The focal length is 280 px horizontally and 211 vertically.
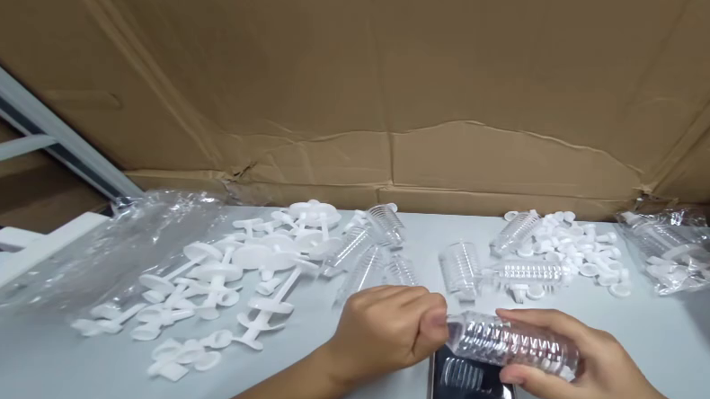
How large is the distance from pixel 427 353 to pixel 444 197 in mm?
336

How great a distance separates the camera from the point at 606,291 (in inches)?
10.53

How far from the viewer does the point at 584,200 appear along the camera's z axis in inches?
15.09

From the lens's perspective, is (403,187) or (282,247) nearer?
(282,247)

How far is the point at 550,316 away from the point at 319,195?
438 mm

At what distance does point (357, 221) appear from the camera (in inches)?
18.00

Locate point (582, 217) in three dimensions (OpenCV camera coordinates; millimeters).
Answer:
(373, 32, 393)

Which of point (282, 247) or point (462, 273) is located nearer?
point (462, 273)

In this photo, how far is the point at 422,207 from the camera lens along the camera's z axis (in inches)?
18.89

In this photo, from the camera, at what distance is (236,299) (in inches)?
15.00

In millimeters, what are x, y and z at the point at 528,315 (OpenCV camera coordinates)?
(122, 109, 167)

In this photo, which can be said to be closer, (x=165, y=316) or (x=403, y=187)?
(x=165, y=316)

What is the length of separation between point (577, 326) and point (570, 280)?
18.3 cm

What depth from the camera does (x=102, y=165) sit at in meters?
0.596

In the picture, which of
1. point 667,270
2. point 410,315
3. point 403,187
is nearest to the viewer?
point 410,315

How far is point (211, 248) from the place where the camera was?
1.437 ft

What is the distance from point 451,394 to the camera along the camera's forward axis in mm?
256

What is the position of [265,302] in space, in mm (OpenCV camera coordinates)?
(-97, 152, 334)

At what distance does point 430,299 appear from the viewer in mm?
191

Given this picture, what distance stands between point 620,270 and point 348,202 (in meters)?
0.433

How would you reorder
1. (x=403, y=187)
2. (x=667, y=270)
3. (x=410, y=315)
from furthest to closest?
(x=403, y=187) → (x=667, y=270) → (x=410, y=315)

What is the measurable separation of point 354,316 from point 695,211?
0.543 m

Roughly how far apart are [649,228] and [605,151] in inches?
6.63
